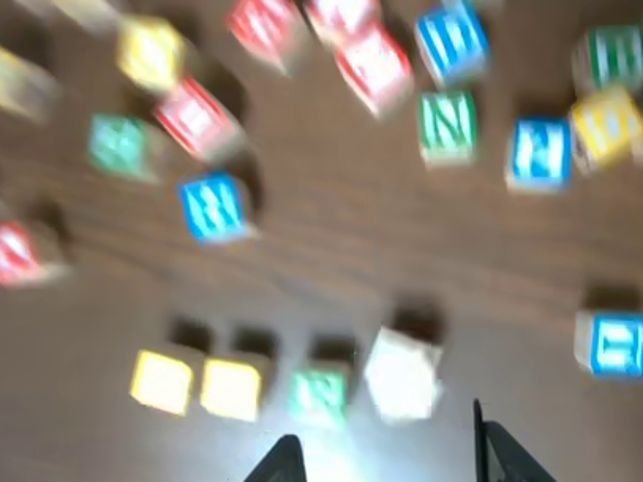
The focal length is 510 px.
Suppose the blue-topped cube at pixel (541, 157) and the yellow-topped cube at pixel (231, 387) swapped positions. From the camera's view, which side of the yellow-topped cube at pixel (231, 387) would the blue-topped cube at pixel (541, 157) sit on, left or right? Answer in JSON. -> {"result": "left"}
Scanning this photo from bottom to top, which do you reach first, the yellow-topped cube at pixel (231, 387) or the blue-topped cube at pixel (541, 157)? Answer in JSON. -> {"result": "the yellow-topped cube"}
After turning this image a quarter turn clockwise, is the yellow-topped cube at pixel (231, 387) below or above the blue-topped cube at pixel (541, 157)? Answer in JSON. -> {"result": "above"}
